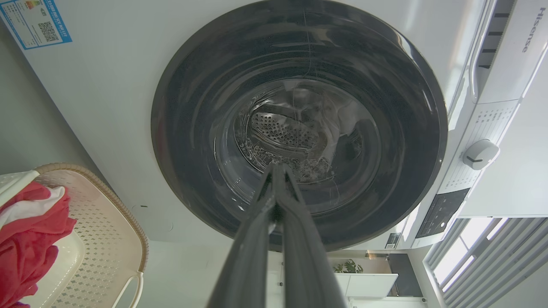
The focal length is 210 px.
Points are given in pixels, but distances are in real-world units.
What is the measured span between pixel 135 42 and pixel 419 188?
0.504 metres

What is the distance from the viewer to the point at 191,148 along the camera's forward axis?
0.365m

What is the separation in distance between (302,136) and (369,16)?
213 millimetres

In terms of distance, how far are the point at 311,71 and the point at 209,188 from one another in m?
0.280

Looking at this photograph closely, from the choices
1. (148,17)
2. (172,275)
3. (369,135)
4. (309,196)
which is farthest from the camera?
(172,275)

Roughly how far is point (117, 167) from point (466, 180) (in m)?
0.716

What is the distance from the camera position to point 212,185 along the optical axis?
41.1 cm

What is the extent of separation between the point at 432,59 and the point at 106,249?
67.1 cm

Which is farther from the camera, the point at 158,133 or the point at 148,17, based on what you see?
the point at 158,133

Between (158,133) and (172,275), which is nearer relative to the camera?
(158,133)

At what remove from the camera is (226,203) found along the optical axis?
1.434ft

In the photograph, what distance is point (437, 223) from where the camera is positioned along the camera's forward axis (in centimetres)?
47.0

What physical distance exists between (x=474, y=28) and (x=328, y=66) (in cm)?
19.1

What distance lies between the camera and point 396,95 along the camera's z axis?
0.283 metres

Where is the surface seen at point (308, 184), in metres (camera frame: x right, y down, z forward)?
(0.074, 0.045, 0.460)

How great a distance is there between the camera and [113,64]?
1.026 ft

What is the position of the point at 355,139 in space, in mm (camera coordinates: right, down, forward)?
(144, -43, 366)

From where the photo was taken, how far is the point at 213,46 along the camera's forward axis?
271mm

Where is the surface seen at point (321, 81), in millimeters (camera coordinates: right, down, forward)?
(70, -123, 307)

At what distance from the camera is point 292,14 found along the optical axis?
0.804ft

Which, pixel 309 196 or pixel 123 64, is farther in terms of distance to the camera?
pixel 309 196

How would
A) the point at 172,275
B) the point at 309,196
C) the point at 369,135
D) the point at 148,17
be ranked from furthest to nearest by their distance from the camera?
the point at 172,275 → the point at 309,196 → the point at 369,135 → the point at 148,17

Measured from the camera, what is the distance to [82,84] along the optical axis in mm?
336
